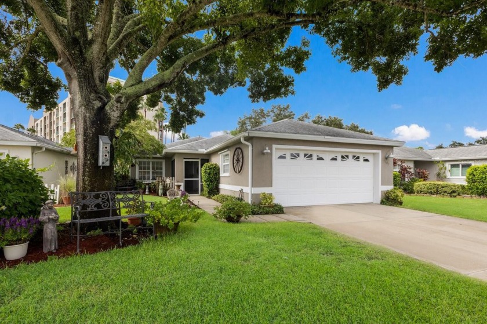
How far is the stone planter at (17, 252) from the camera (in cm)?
357.2
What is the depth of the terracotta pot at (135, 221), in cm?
535.9
